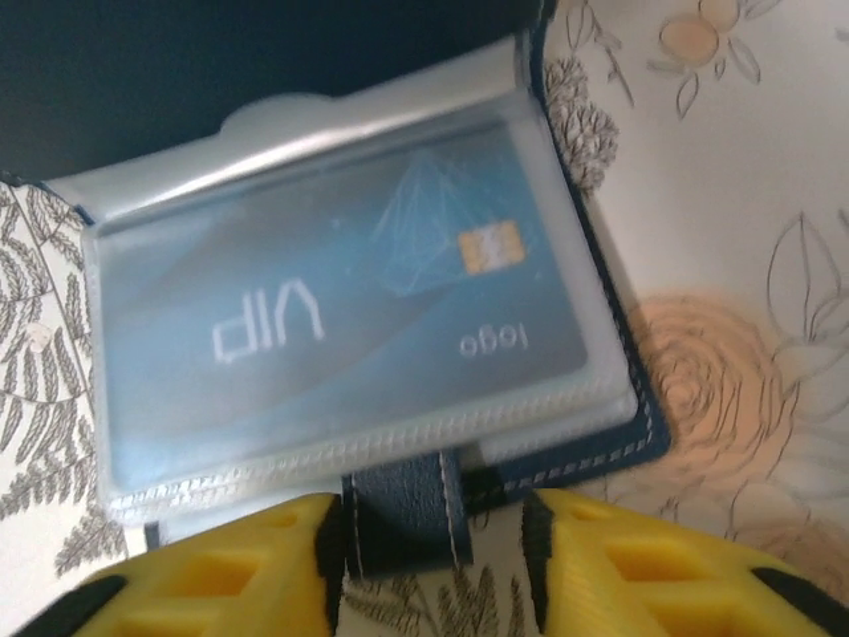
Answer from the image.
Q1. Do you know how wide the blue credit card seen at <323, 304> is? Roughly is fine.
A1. ~0.05m.

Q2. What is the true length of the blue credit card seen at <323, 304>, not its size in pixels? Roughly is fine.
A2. ~0.09m.

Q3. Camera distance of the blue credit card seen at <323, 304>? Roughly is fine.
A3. ~0.10m.

